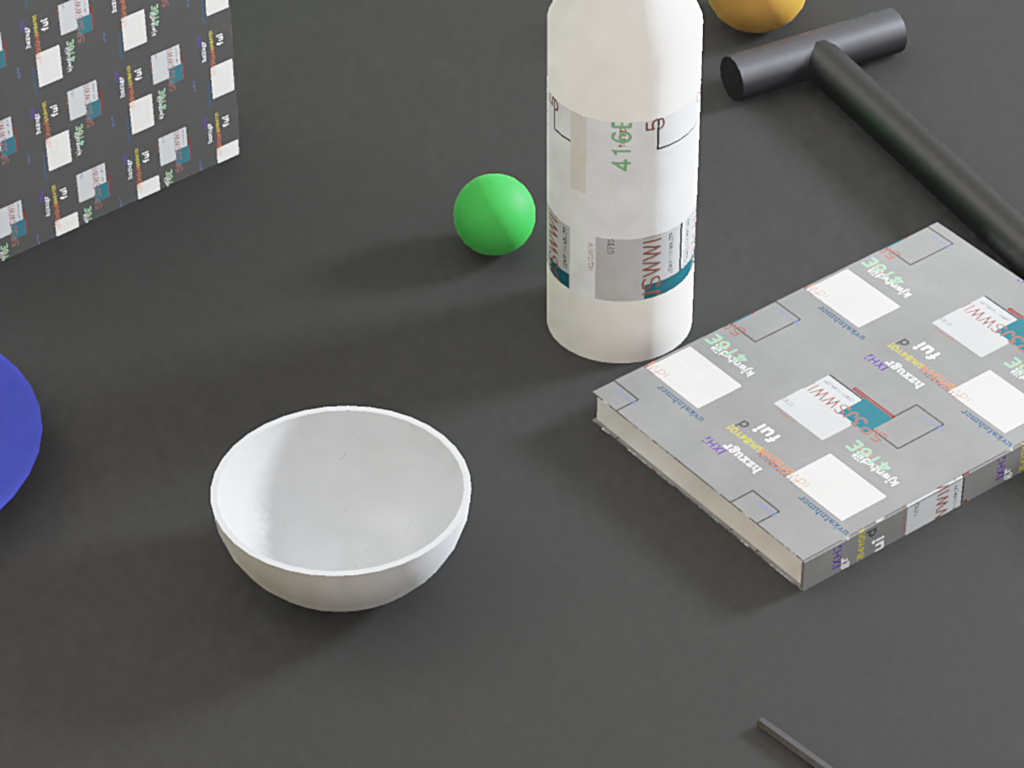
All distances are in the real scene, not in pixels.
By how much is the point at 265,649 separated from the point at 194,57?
0.399m

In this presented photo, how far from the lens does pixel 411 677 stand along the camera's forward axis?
151.3 centimetres

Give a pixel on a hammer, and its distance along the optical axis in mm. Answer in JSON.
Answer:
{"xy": [879, 116], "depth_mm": 1829}

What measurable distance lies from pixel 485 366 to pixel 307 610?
0.202m

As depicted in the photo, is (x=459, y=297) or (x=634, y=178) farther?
(x=459, y=297)

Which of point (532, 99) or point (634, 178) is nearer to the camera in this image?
point (634, 178)

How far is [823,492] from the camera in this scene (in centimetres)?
158.4

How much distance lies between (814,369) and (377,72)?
1.252 feet

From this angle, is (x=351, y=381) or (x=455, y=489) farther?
(x=351, y=381)

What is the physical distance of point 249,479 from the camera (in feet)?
5.170

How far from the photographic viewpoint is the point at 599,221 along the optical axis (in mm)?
1639

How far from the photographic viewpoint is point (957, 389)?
164.5 centimetres

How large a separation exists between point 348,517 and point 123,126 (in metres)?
0.302

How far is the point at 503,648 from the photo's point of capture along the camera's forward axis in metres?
1.528

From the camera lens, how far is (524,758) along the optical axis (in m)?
1.472

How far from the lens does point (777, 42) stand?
188.2 centimetres

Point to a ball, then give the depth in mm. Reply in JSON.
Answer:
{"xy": [494, 214], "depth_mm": 1737}

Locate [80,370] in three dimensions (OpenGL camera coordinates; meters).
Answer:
(-0.223, 0.007, -1.691)

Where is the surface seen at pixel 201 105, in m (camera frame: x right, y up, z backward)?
(-0.171, 0.153, -1.804)
